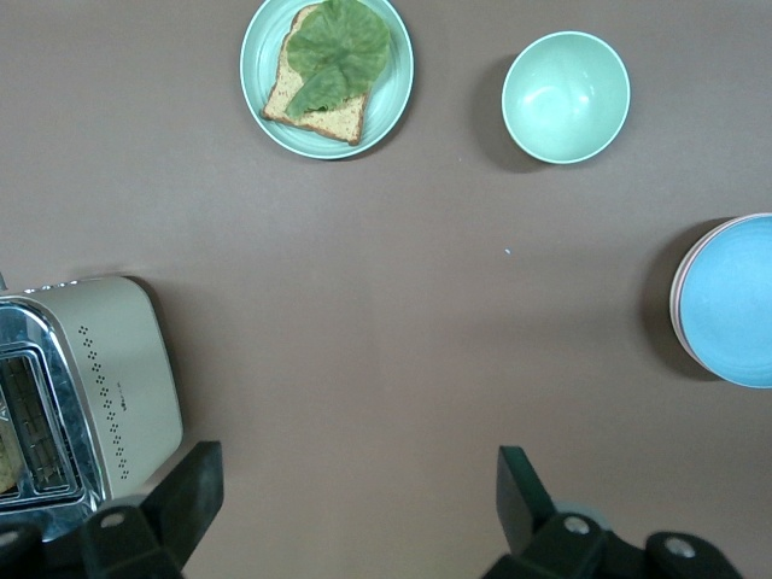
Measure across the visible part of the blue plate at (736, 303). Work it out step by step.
Real size: about 17.8 cm
Edges: (720, 226), (720, 376)
Apparent size = 376 - 226 = 150 px
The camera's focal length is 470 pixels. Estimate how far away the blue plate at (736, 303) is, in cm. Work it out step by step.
Distance = focal length * real size / apparent size = 470 * 17.8 / 150 = 55.8 cm
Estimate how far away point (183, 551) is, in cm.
12.5
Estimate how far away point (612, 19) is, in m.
0.528
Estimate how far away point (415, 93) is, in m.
0.550
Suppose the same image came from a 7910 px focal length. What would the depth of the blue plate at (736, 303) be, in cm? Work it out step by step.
Distance = focal length * real size / apparent size = 7910 * 17.8 / 150 = 938.7 cm
